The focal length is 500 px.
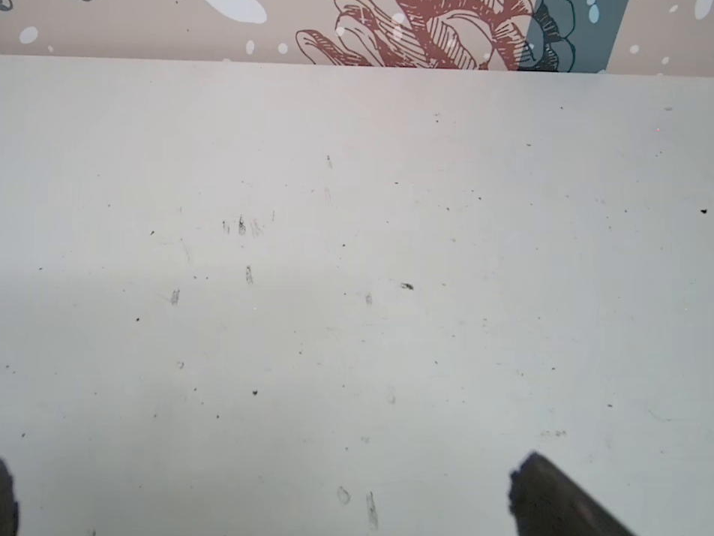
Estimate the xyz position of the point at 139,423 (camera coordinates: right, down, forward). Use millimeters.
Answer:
(-89, 59, 203)

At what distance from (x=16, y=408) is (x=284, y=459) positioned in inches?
4.38

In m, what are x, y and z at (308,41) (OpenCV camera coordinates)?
(-0.046, -0.199, 0.453)

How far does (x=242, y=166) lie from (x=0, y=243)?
0.500 ft

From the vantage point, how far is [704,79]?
0.533 m

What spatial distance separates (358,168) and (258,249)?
0.345 ft

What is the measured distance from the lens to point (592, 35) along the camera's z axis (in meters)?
0.508

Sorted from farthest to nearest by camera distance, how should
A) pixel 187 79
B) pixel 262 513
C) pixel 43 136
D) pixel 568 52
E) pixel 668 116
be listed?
pixel 568 52
pixel 668 116
pixel 187 79
pixel 43 136
pixel 262 513

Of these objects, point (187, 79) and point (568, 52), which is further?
point (568, 52)

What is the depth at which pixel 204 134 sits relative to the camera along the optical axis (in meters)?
0.348

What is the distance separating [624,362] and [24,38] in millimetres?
495

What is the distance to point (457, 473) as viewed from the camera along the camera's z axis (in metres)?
0.219

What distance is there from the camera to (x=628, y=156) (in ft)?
1.352

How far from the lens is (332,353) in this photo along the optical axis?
0.245 m

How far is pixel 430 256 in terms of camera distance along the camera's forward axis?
0.986 ft

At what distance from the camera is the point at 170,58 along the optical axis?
0.434 m

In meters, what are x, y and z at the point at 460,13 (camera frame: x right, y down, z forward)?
(0.093, -0.221, 0.468)

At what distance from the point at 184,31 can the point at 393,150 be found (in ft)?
0.735

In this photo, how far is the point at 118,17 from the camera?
1.313 feet

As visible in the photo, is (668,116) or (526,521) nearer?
(526,521)

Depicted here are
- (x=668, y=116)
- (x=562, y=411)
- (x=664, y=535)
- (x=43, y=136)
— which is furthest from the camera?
(x=668, y=116)

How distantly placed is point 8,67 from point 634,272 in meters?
0.478

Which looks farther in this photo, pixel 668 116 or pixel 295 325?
pixel 668 116
